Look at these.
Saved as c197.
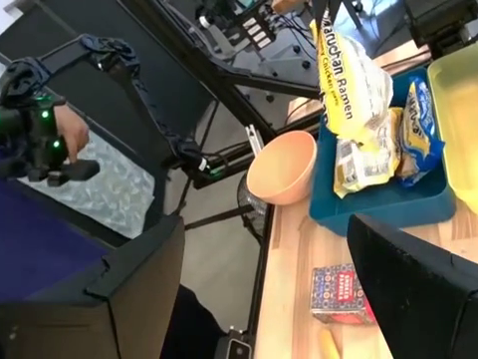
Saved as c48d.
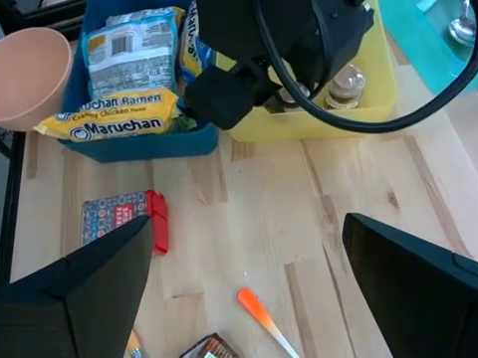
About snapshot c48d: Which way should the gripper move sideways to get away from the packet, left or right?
right

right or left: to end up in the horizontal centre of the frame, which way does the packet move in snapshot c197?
left

